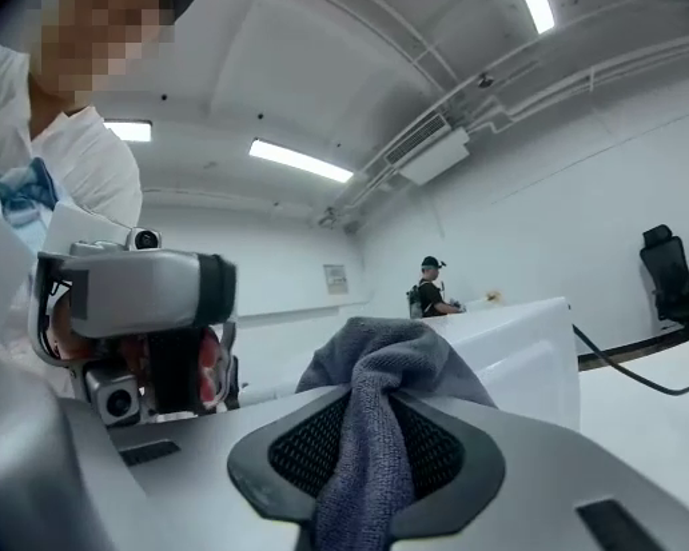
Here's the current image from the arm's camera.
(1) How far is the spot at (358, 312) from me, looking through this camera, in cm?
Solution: About 372.5 cm from the camera.
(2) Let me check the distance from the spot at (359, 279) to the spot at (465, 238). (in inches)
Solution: It comes to 83.0 in.
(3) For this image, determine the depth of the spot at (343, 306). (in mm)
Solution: 3596 mm or so.
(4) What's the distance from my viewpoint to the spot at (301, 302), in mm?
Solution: Estimated at 3179 mm.
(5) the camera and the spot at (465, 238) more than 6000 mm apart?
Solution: No
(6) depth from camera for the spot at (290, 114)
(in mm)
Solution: Somewhere near 2012 mm.
